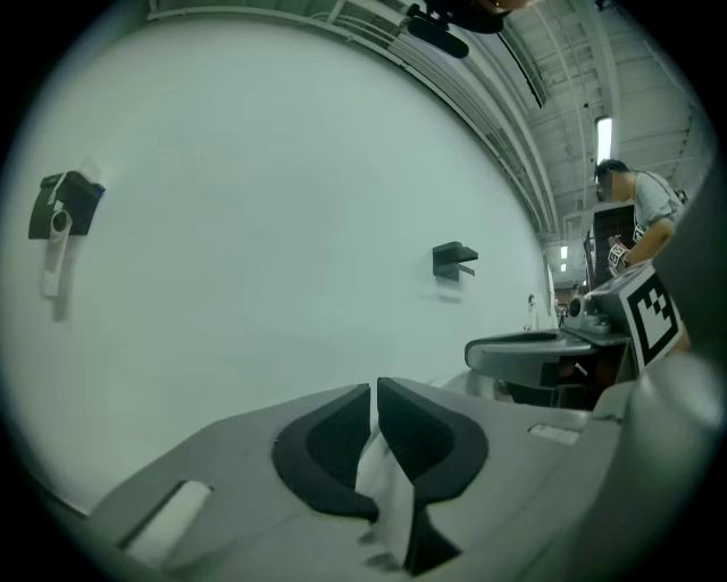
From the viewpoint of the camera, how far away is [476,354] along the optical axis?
12.0 cm

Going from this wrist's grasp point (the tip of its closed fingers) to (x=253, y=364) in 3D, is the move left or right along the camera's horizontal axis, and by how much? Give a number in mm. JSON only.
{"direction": "left", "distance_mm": 224}

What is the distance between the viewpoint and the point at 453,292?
0.611 m

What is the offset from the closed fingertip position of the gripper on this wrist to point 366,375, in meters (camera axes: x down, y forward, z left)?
(0.153, 0.285, 0.012)

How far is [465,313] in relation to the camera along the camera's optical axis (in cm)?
64.4

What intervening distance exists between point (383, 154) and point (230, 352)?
2.302 ft

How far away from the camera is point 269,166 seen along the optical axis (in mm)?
310

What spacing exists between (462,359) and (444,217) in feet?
1.914

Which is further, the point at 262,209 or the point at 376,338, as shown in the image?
the point at 376,338

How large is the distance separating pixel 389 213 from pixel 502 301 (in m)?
0.935

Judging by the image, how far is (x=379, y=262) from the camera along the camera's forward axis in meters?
0.444

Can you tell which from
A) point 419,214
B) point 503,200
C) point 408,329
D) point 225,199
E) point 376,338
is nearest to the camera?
point 225,199

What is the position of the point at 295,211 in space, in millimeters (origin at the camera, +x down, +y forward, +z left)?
(-175, 340, 158)

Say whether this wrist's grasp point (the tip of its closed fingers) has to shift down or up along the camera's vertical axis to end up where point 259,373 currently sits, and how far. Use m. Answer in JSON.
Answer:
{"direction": "down", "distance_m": 0.103}

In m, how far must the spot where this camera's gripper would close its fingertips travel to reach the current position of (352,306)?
0.288

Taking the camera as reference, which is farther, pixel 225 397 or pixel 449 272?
pixel 449 272

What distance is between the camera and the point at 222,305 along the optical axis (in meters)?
0.258

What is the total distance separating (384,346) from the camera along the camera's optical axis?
0.429 metres

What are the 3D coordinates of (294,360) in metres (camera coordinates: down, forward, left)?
(0.140, 0.316, 0.147)

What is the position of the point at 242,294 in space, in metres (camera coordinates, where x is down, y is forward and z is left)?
(0.006, 0.278, 0.234)

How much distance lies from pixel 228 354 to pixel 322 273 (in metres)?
0.245

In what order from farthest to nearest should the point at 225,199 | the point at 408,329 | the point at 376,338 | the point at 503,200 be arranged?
the point at 503,200, the point at 408,329, the point at 376,338, the point at 225,199

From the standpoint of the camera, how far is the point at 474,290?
0.703 metres

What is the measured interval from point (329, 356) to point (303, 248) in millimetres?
239

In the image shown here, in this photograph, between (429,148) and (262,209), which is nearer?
(262,209)

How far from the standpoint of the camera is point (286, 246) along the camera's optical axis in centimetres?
32.7

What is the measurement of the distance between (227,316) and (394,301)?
0.384 meters
